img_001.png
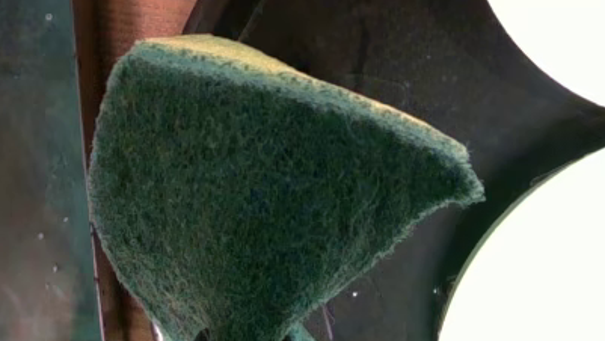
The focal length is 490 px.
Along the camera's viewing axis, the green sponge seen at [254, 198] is 81 millimetres out.
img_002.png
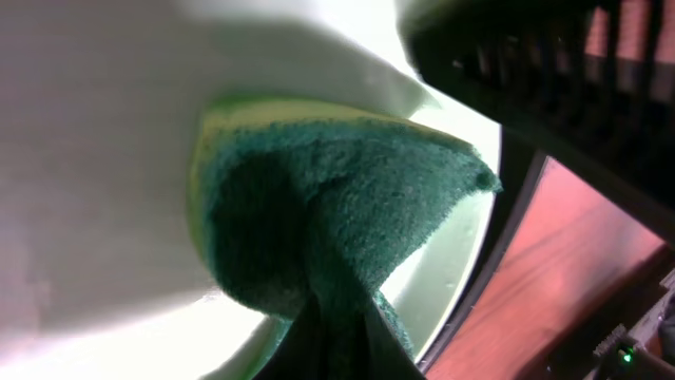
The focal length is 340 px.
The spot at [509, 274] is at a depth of 206 millimetres.
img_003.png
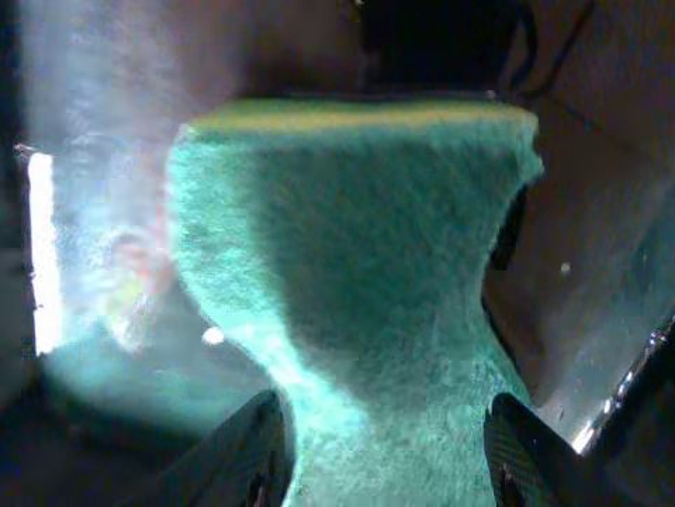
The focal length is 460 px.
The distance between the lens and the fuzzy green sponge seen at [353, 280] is 91 millimetres.
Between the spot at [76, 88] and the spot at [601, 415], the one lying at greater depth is the spot at [601, 415].
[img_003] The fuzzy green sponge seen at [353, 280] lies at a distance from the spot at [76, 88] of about 78 millimetres.
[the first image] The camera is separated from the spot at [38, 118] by 185 millimetres.
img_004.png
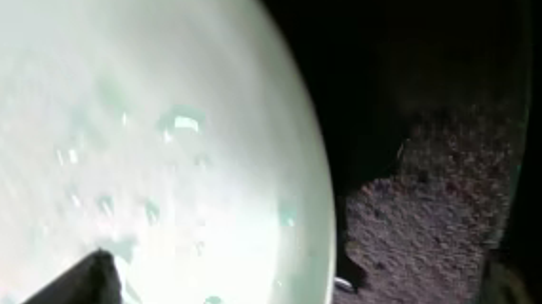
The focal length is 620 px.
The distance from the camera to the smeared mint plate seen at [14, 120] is 162 millimetres.
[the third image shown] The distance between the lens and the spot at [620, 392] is 127 millimetres.
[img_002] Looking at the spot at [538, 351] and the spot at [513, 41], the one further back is the spot at [538, 351].
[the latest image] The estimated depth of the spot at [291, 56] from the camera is 153 millimetres.
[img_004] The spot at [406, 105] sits 152 millimetres from the camera.
